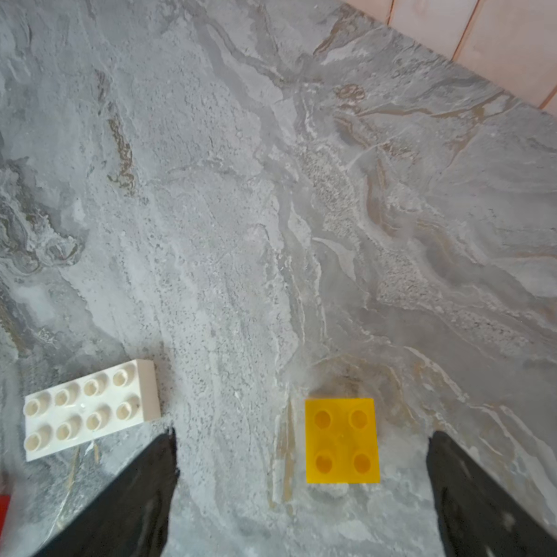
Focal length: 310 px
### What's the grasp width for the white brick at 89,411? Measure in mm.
32mm

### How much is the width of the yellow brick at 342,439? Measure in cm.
3.1cm

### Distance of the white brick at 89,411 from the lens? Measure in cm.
17.0cm

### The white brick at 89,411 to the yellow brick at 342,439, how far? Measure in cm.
13.7cm

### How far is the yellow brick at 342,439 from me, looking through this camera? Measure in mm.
135mm

